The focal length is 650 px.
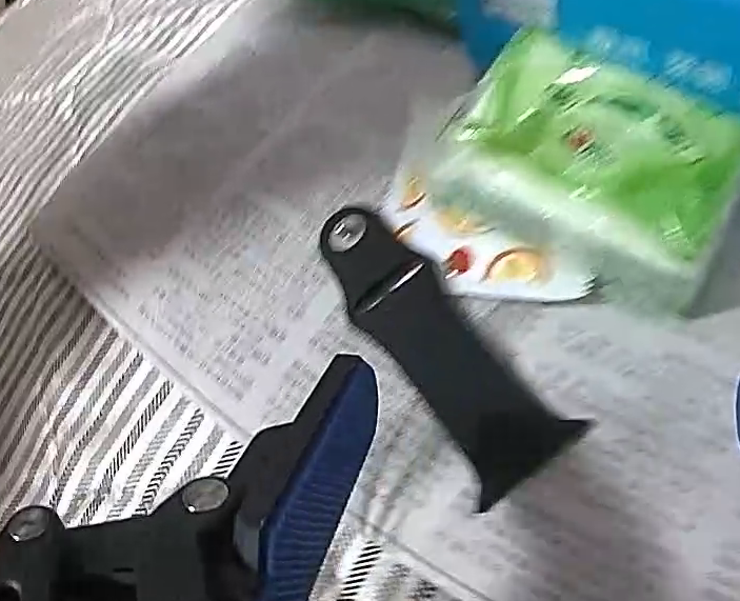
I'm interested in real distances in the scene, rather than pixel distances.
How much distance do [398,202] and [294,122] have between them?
57 millimetres

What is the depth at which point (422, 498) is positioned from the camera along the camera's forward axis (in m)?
0.150

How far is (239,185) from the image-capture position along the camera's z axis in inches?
8.39

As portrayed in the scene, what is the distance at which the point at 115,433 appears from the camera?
189mm

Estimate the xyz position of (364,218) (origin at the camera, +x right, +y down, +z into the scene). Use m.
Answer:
(-0.002, -0.023, 0.188)

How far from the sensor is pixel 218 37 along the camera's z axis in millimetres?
261

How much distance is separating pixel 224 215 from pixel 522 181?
0.103 meters

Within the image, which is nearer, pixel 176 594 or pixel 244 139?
pixel 176 594

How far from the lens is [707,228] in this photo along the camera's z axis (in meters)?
0.130

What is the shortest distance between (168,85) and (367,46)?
8.8cm

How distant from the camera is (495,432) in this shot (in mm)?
151

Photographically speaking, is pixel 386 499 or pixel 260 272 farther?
pixel 260 272

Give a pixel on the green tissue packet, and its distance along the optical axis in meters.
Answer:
[598, 171], 0.140 meters

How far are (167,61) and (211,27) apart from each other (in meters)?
0.025

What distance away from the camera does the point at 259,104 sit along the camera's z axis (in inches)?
9.07

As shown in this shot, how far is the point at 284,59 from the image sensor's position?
24.0cm

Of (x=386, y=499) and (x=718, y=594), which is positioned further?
(x=386, y=499)

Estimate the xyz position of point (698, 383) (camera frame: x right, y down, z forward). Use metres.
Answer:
(0.076, 0.022, 0.139)
